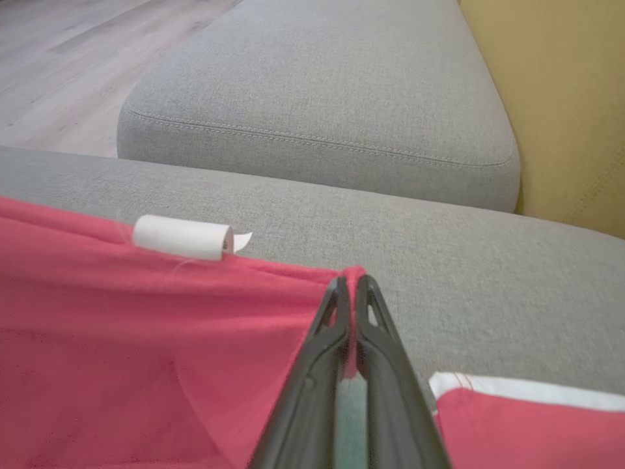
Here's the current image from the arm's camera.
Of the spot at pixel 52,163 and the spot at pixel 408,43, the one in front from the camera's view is the spot at pixel 52,163.
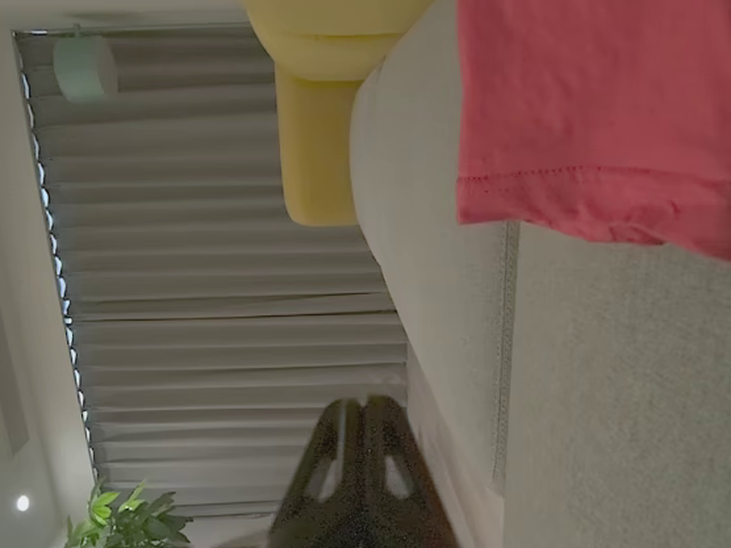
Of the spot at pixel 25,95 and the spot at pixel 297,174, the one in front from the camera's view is the spot at pixel 297,174.
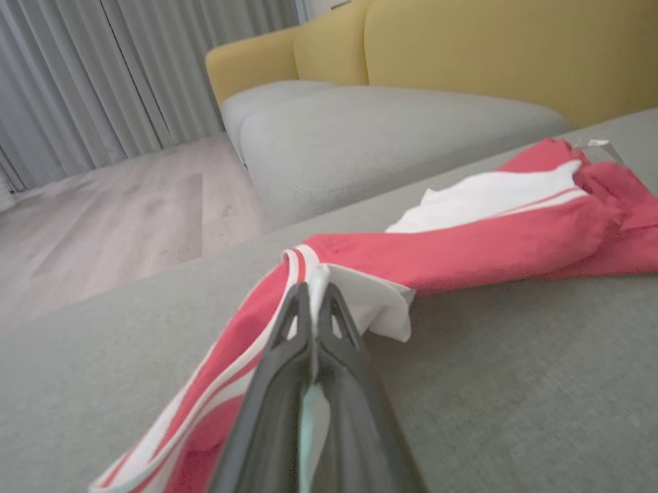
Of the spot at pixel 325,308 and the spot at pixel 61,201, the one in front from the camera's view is the spot at pixel 325,308.
